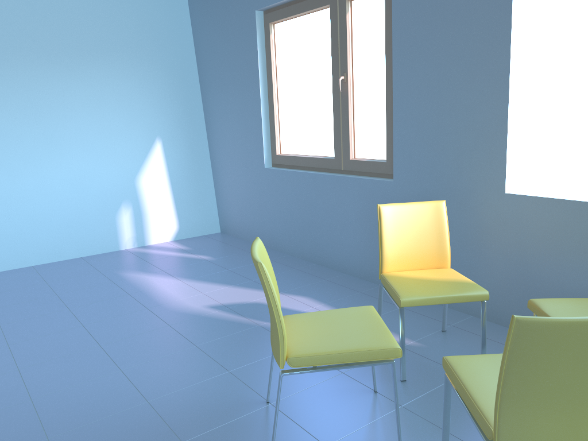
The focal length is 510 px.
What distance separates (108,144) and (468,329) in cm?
344

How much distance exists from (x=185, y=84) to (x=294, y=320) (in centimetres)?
364

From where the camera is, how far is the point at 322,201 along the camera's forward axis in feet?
12.4

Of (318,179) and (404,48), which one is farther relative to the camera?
(318,179)

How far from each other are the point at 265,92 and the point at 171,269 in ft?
5.37

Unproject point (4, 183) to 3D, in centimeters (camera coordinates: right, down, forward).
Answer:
(-233, -30, 411)

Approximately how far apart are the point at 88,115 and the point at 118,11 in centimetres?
100

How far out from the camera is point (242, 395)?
2155 millimetres

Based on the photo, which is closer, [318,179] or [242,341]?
[242,341]

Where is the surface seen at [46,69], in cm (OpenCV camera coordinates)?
(-208, -126, 427)

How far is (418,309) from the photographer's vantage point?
2974 millimetres

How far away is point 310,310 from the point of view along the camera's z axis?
3.03 meters

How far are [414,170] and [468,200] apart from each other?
15.7 inches

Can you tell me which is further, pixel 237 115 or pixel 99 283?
pixel 237 115

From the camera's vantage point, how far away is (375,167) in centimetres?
335

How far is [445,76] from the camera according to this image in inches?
108

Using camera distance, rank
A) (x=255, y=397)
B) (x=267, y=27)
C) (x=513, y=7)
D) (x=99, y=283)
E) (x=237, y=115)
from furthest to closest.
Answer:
(x=237, y=115) > (x=267, y=27) > (x=99, y=283) > (x=513, y=7) > (x=255, y=397)

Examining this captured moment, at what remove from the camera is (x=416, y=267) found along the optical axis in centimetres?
253

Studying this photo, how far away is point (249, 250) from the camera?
14.6 feet

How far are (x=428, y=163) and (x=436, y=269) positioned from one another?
28.1 inches

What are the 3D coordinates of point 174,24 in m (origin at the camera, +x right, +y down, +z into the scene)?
(-1.16, -1.89, 4.92)

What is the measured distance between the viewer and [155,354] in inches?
101

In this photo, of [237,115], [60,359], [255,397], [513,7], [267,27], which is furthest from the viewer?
[237,115]
